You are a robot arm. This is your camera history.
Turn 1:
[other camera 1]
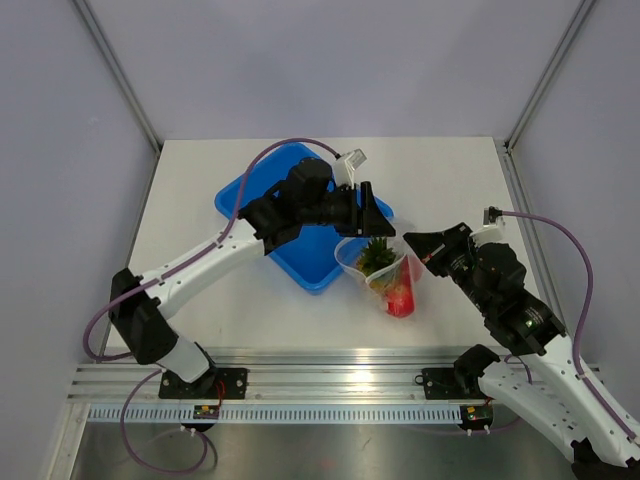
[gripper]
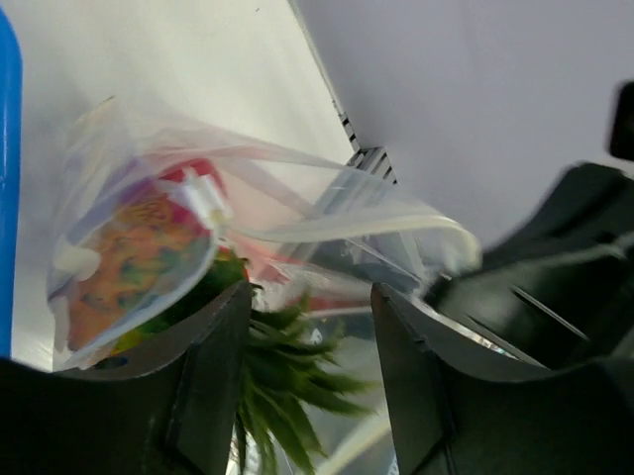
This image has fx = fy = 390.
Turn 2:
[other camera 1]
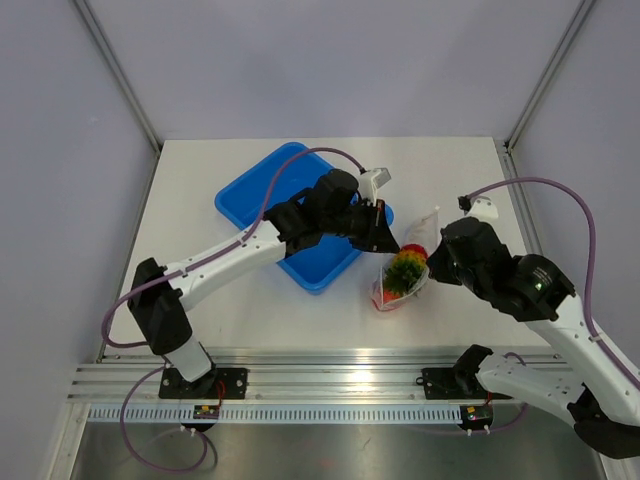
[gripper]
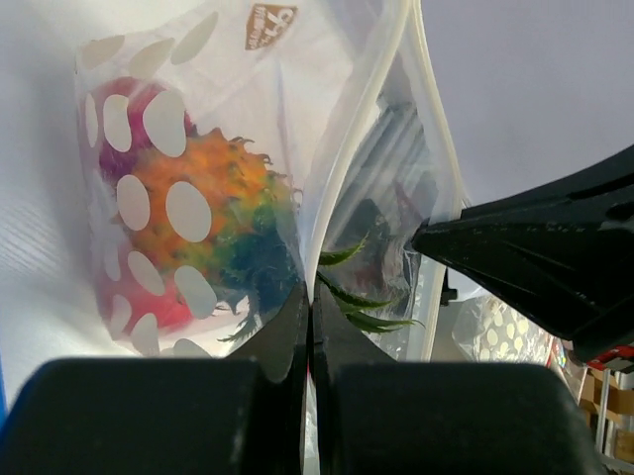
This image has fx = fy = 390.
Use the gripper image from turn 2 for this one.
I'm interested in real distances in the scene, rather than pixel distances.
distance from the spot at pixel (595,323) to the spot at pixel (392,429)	17.1 centimetres
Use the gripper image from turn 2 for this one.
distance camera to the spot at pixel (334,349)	8.1 centimetres
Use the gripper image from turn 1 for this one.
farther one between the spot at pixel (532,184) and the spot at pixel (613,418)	The spot at pixel (532,184)
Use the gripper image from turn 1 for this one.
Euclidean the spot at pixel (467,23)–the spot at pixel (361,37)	15.4 centimetres
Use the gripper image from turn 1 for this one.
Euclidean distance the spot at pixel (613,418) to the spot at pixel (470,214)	72.0 centimetres
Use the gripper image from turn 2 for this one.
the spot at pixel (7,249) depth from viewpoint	27.9 centimetres
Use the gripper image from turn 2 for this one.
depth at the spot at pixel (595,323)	15.9 centimetres
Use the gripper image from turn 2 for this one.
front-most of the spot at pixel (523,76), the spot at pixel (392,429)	The spot at pixel (392,429)
